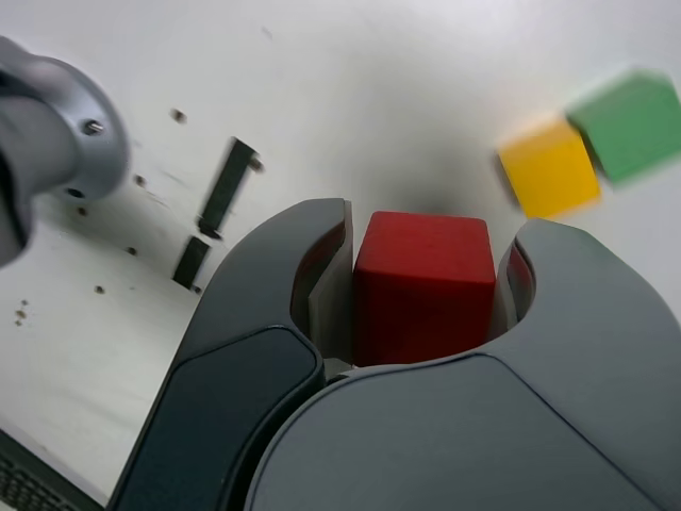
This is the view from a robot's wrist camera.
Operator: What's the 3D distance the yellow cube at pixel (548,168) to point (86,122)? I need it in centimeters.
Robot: 30.3
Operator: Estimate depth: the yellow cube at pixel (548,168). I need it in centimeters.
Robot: 22.4
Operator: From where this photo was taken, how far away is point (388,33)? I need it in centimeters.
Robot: 23.6
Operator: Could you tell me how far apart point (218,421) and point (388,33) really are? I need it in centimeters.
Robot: 23.5
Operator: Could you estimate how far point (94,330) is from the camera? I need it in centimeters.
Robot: 42.2
